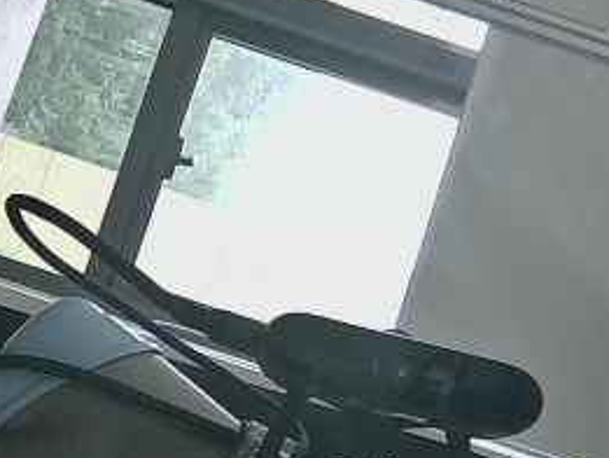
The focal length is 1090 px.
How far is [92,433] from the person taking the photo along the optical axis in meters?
0.452

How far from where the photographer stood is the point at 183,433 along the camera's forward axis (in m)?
0.457

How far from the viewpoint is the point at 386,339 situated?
383 millimetres

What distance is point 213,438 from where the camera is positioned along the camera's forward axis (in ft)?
1.494

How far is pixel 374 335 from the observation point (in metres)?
0.383

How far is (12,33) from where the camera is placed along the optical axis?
126.1 cm
